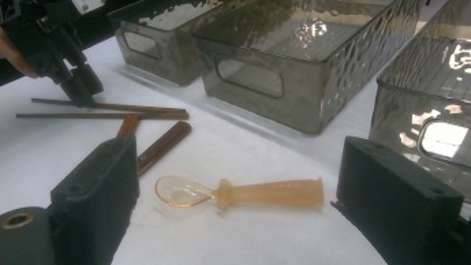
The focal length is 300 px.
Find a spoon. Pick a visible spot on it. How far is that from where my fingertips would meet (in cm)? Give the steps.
Where the fingertips would meet: pixel (234, 155), depth ≈ 11.2 cm
Spoon: pixel (180, 191), depth ≈ 25.5 cm
Ahead = object depth - fingertip depth = 25.5 - 11.2 = 14.3 cm
Right of the fingertips ≈ -3.4 cm
Down from the fingertips ≈ 4.2 cm
Distance = √(ahead² + right² + down²) = √(14.3² + (-3.4)² + 4.2²) = 15.3 cm
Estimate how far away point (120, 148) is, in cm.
8.6
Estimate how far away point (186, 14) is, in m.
0.52
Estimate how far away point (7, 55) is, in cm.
31.7
